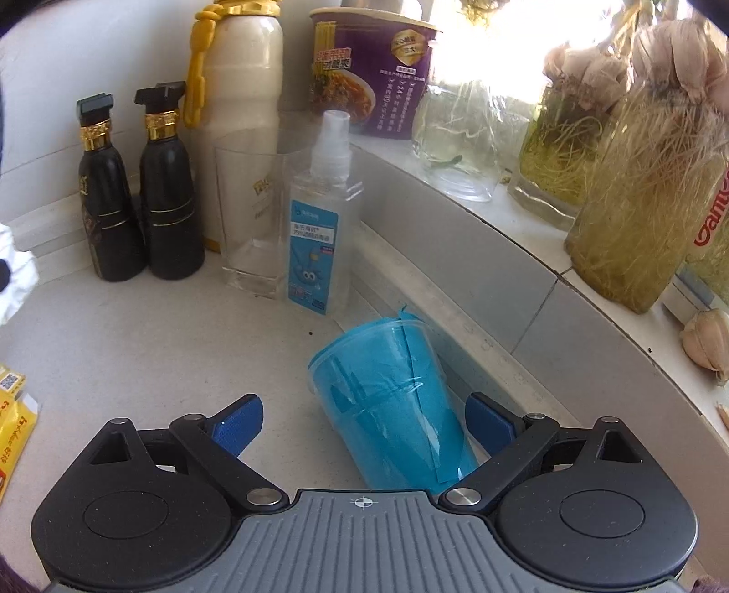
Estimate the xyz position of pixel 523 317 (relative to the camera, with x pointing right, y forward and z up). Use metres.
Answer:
(0.078, 0.157, 0.001)

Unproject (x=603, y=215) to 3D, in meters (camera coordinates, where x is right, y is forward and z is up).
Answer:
(0.109, 0.123, 0.048)

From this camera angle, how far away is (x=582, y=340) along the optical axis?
13.3cm

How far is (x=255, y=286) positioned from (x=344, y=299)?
7.1 centimetres

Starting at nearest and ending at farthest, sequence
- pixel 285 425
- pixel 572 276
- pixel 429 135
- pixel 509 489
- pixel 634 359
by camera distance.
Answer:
pixel 509 489 → pixel 634 359 → pixel 572 276 → pixel 285 425 → pixel 429 135

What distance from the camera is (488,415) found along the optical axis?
10.8 cm

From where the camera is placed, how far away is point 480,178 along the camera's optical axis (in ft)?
0.635

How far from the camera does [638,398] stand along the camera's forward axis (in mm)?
113

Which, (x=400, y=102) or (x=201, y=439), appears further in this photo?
(x=400, y=102)

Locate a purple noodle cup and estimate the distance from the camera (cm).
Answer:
[374,69], 20.1 cm

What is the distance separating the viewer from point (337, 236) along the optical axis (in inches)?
7.64

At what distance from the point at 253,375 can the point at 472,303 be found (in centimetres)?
13.7

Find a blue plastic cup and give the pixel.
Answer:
(387, 402)

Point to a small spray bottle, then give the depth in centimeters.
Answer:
(319, 219), 19.0 centimeters

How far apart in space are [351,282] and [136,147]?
0.235 metres

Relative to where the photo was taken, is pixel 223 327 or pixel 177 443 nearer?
pixel 177 443

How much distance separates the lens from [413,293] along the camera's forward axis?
0.202 metres

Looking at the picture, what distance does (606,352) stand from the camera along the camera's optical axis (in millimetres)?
123

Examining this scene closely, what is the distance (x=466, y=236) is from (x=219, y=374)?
6.53 inches

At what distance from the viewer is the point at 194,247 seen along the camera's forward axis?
243mm
